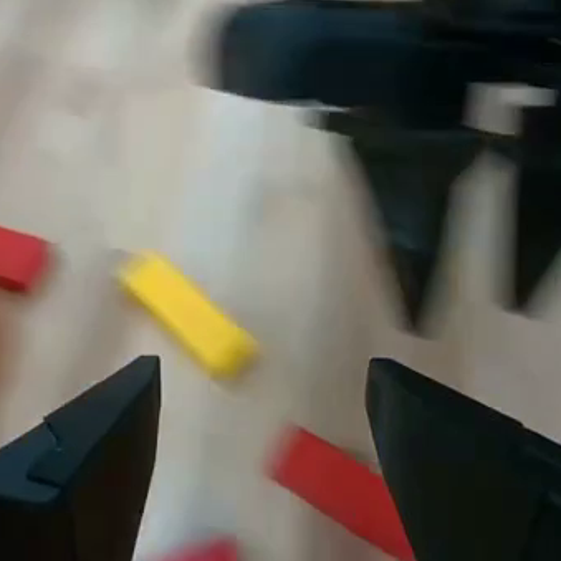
Lining up with the red block at (345, 492) — what's the left/right and up/down move for the gripper?
A: left: 1.8 inches; down: 4.3 inches
B: left: 1.8 inches; up: 4.3 inches
C: right: 1.8 inches; up: 4.3 inches
D: right: 1.8 inches; down: 4.3 inches
Answer: D: right: 1.8 inches; down: 4.3 inches
how far forward must the claw go to be level with the yellow block at (184, 315)
A: 3.6 inches
B: 9.8 inches
C: 16.2 inches
D: 5.9 inches
Answer: D: 5.9 inches
How big is the sideways gap from the hand to the yellow block at (184, 315), and which way?
A: left: 1.0 inches
B: right: 1.0 inches
Answer: A: left: 1.0 inches
